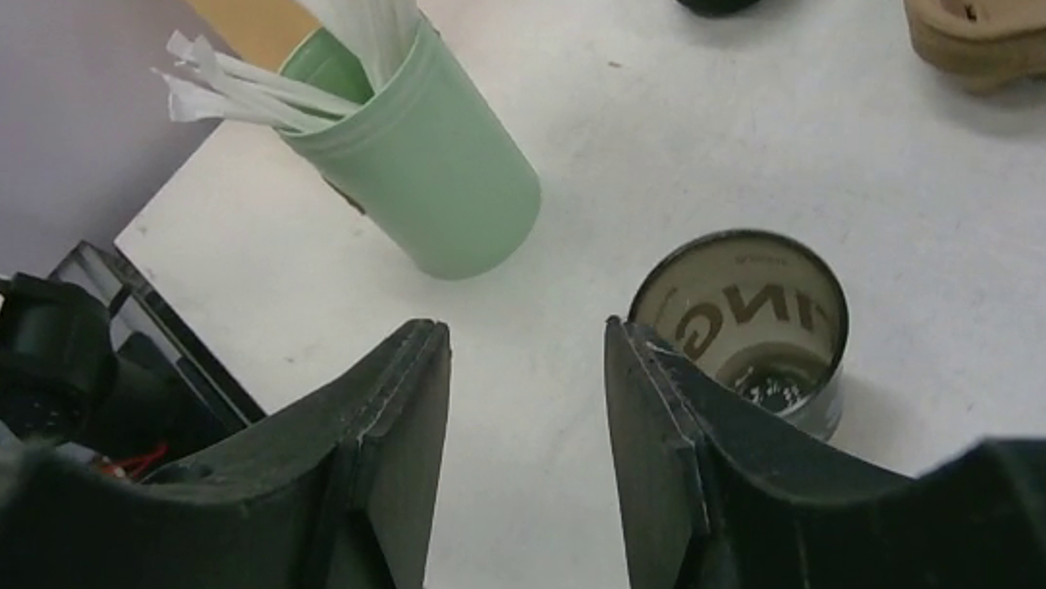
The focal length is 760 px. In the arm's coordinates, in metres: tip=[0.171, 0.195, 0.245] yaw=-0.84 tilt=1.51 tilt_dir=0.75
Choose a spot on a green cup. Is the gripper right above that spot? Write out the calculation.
Green cup: pixel (425, 157)
Going straight down, the gripper lands at: (764, 563)
Offset right in the image ≈ -0.132 m
Offset up in the image ≈ 0.207 m
Image right, in the arm's axes = (cos(yaw), sin(yaw)) = (cos(-0.84), sin(-0.84)) = (0.667, -0.745)
Image up, in the arm's axes = (-sin(yaw), cos(yaw)) = (0.745, 0.667)
Move = offset right * image right + offset up * image up = -0.132 * (0.667, -0.745) + 0.207 * (0.745, 0.667) = (0.066, 0.236) m
Goal = tip + move = (0.171, 0.195) + (0.066, 0.236) = (0.237, 0.431) m
Length of the move = sqrt(0.066^2 + 0.236^2) = 0.245 m
Lined up (within 0.02 m)? 0.245 >= 0.02, so no
